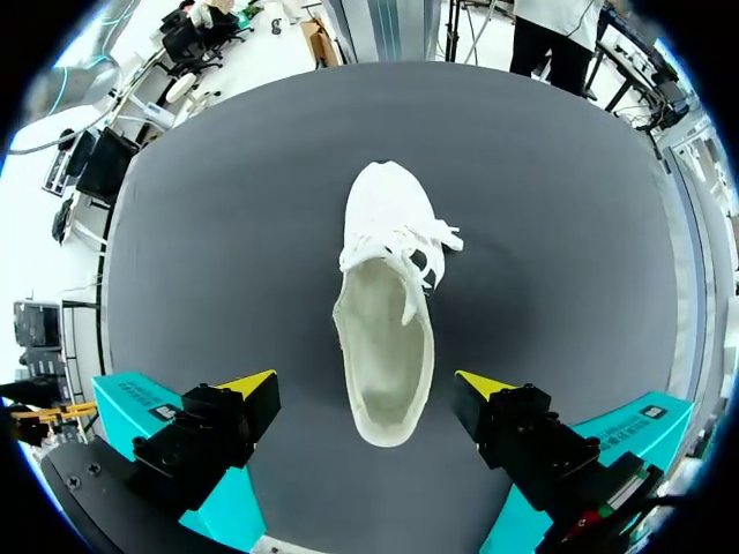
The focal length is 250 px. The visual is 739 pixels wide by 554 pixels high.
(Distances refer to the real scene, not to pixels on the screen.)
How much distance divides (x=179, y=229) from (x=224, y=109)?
30.0cm

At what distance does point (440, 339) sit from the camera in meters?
0.270

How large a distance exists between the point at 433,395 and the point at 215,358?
0.320 m

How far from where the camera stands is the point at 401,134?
305mm

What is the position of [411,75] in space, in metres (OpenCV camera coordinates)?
(0.080, -0.375, 0.317)

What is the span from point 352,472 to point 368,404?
0.176m

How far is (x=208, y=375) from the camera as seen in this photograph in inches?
12.34

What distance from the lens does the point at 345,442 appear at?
0.893 ft

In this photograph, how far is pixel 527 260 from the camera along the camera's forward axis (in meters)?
0.262

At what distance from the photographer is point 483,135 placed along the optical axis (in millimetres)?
287

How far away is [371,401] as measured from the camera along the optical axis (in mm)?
196

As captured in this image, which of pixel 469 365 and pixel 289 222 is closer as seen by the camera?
pixel 469 365

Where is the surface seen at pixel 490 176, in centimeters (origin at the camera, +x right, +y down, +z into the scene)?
(16.7, -14.6, 28.0)

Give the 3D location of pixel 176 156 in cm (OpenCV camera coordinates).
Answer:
(-46.1, -30.6, 39.1)

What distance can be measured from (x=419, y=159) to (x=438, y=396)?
1.003 feet

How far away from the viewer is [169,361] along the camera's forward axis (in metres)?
0.332

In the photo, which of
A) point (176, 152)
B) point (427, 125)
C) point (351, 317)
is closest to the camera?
point (351, 317)

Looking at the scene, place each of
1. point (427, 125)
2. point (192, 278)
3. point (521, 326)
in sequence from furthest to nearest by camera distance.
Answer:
point (192, 278) > point (427, 125) > point (521, 326)

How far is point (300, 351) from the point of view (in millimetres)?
294

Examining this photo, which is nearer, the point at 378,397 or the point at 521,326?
the point at 378,397

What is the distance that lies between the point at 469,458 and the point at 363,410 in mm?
199

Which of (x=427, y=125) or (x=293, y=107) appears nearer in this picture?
(x=427, y=125)

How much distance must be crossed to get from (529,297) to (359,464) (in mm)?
313
